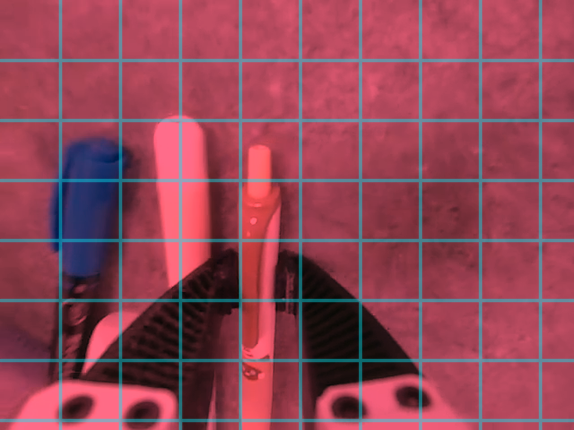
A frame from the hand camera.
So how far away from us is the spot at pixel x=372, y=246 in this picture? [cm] 11
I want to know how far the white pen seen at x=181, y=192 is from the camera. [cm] 10
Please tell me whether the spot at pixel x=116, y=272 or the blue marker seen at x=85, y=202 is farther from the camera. spot at pixel x=116, y=272
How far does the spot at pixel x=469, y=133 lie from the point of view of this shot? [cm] 9
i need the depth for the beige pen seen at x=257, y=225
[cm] 10
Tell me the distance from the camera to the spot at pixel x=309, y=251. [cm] 11
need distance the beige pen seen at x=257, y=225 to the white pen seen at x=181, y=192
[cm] 2
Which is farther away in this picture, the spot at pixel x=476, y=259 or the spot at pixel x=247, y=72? spot at pixel x=476, y=259
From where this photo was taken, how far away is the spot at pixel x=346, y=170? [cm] 10
